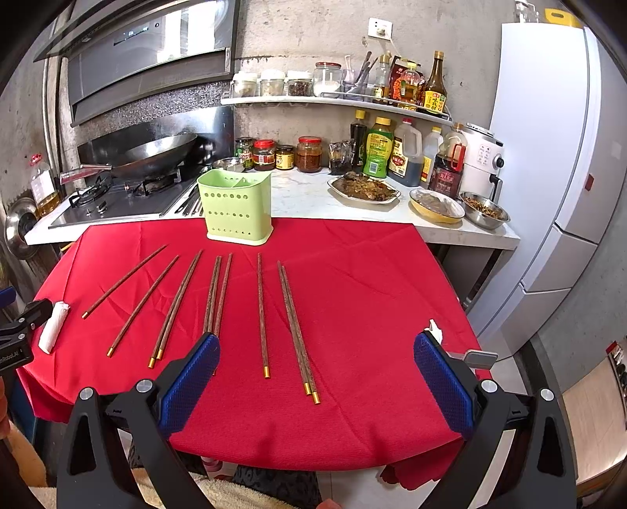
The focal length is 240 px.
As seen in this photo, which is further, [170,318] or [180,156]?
[180,156]

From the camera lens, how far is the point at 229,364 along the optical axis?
29.0 cm

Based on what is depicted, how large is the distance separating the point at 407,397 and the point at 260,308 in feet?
0.820

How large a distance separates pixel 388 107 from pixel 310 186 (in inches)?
15.26

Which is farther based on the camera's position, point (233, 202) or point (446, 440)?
point (233, 202)

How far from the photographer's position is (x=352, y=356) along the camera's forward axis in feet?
1.034

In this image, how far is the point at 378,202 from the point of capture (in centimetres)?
63.2

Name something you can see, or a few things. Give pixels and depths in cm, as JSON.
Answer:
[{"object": "green holder", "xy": [235, 212], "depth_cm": 44.4}, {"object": "red cloth", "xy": [372, 298], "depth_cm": 39.8}]

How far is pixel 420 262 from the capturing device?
0.481 metres

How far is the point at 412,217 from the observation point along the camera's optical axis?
2.124 ft

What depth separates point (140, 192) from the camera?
0.662 meters

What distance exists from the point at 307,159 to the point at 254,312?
65.3cm

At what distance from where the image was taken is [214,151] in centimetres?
83.4

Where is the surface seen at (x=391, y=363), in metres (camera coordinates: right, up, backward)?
(0.104, -0.133, -0.307)

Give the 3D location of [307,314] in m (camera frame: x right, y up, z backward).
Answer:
(-0.013, -0.071, -0.365)

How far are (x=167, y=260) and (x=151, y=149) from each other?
0.647m

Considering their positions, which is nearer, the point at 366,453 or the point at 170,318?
the point at 366,453

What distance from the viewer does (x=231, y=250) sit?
1.539 ft
